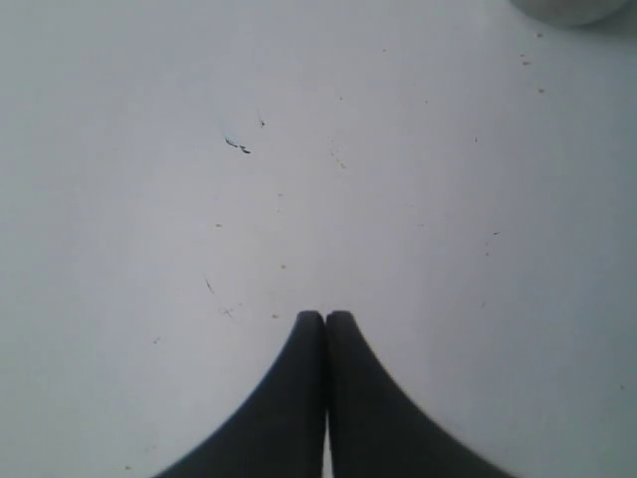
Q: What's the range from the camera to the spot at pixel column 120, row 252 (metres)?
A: around 0.240 m
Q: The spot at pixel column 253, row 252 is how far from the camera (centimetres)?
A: around 23.5 cm
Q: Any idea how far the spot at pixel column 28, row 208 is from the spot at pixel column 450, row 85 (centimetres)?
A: around 21.7 cm
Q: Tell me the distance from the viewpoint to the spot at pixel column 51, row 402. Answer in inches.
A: around 9.2 in
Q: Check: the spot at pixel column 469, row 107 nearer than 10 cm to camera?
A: nope
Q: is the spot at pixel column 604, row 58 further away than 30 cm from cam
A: nope
